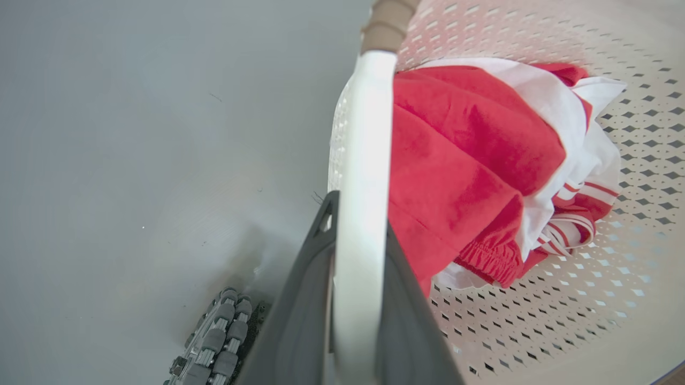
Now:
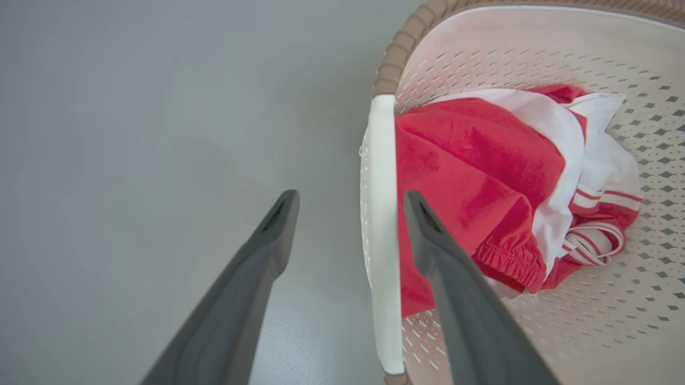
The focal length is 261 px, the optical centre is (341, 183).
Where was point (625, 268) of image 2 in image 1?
[589, 259]
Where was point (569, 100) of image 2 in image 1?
[572, 83]
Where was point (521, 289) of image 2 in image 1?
[491, 280]
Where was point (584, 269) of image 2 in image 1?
[549, 258]
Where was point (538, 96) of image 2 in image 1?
[544, 73]
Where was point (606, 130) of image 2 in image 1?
[596, 119]
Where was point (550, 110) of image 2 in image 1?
[556, 92]
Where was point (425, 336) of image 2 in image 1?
hidden
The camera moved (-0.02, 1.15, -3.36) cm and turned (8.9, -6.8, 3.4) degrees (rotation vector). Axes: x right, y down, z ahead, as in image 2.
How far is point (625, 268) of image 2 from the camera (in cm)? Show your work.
In image 1: (589, 259)
Lens distortion: too large to triangulate
Estimated depth ≈ 21.0 cm
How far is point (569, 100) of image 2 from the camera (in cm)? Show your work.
In image 1: (572, 83)
Lens distortion: too large to triangulate
Estimated depth ≈ 21.0 cm
